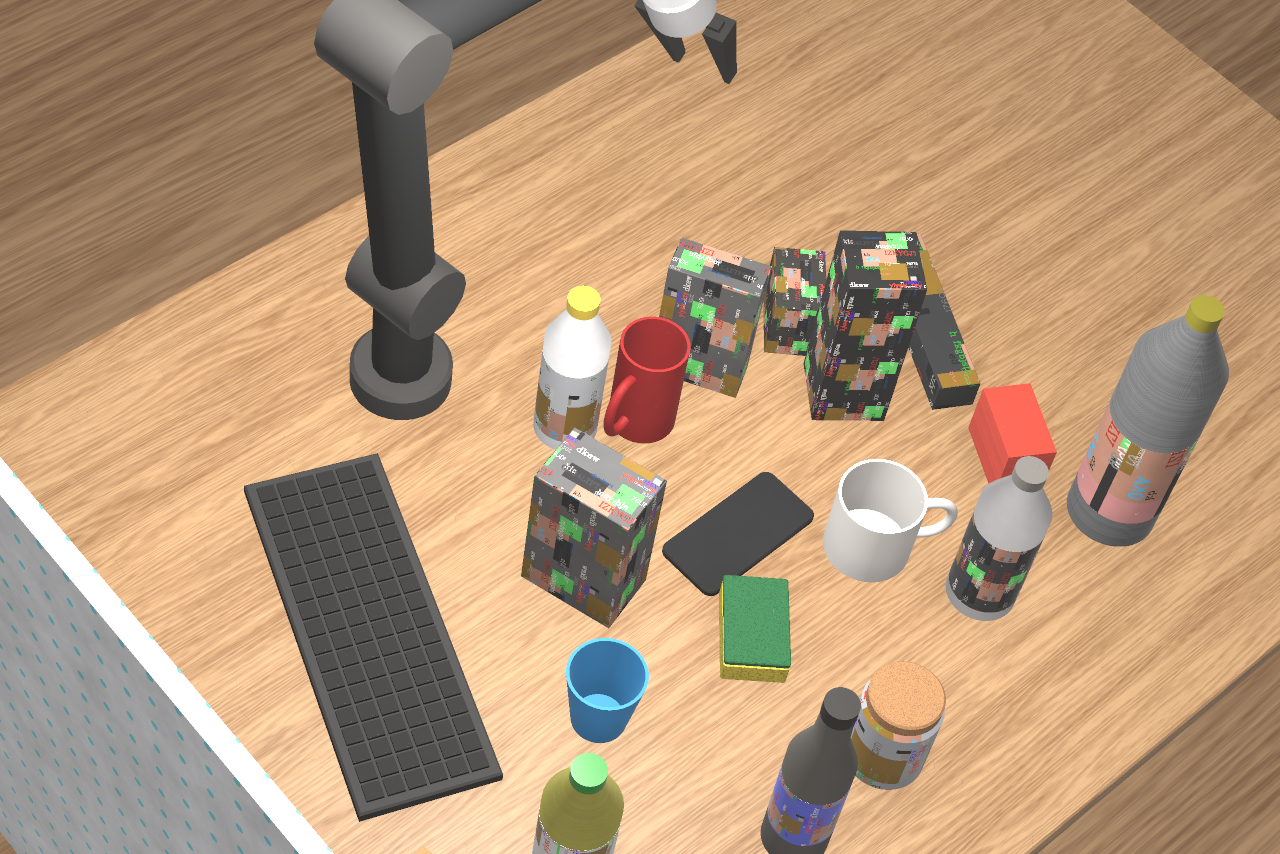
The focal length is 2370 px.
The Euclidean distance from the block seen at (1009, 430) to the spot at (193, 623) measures 0.79 metres.
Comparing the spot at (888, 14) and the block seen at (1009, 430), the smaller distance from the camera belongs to the block seen at (1009, 430).
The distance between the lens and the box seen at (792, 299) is 2.33 metres.
